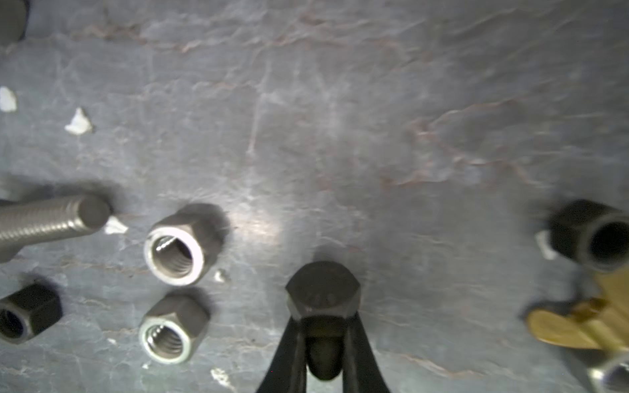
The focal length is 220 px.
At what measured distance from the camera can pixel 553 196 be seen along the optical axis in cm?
8.0

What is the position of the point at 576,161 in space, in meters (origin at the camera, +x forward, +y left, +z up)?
(0.076, -0.094, 0.012)

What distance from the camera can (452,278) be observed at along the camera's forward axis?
9.2cm

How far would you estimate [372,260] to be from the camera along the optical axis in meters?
0.09

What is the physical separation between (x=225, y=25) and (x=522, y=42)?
0.328 ft

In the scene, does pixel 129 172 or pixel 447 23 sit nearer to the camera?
pixel 447 23

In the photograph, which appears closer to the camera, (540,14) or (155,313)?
(540,14)

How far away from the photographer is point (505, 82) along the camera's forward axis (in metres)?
0.07

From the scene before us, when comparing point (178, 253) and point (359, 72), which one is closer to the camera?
point (359, 72)

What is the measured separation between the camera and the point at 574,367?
3.61 inches

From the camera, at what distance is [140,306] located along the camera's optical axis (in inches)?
4.42

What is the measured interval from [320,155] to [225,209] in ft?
0.15

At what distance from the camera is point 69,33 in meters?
0.09

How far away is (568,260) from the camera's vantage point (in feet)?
0.28

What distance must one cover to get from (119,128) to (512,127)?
0.483ft

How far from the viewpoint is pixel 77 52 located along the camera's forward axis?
8.6 cm

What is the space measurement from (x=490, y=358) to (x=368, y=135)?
0.352 feet

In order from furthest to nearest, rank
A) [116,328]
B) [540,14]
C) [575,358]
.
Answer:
1. [116,328]
2. [575,358]
3. [540,14]

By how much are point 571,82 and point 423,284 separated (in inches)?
3.32

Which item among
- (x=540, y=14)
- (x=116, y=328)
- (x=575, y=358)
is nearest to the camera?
(x=540, y=14)

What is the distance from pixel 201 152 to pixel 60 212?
5.4cm

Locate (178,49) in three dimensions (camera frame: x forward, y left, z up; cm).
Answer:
(8.2, 4.9, 5.0)

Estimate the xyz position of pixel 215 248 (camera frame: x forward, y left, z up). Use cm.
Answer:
(9.5, 4.0, -2.0)
